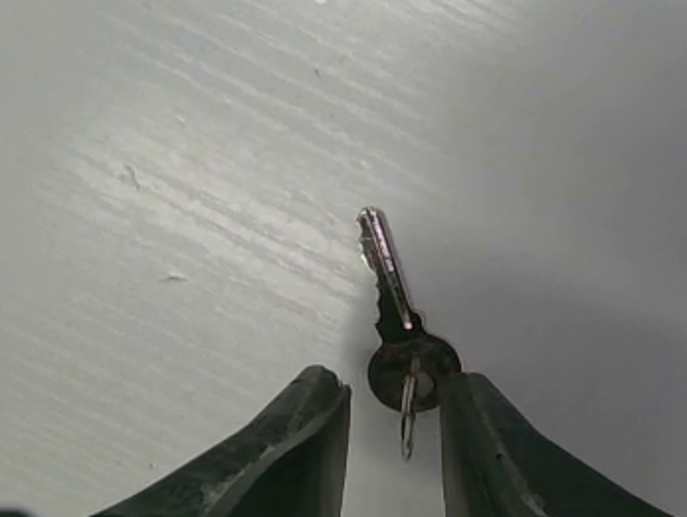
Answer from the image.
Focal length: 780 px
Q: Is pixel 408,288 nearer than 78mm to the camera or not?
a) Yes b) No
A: b
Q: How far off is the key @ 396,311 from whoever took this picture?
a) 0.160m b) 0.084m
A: a
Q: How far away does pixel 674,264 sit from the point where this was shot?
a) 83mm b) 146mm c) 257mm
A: b
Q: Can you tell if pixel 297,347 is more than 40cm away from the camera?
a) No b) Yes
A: a
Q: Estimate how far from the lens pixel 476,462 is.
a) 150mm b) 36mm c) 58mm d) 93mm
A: d
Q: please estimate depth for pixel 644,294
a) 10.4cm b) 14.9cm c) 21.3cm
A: b
